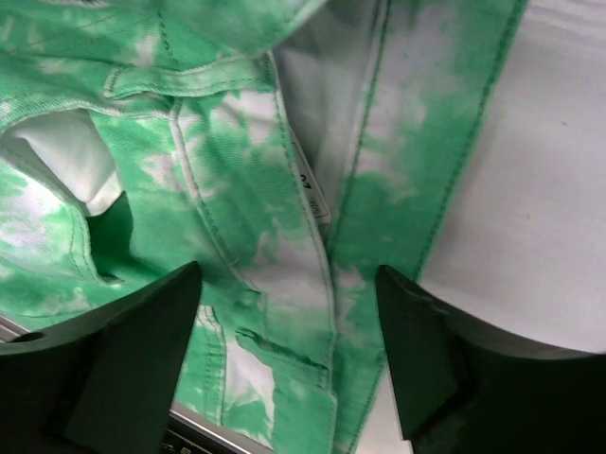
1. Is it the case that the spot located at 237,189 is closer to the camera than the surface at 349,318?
yes
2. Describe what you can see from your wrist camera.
A green and white tie-dye style garment with visible stitching lies across the left and middle of the view, with a small white label partly showing. A plain pale surface is on the right, and part of a dark object with a metallic-looking edge shows at the lower left. Two dark gripper fingers reach in from the bottom corners.
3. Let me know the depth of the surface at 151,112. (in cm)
12.1 centimeters
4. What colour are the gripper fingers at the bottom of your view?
The gripper fingers are black.
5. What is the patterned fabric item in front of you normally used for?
It looks like a garment, so it is normally used for wearing.
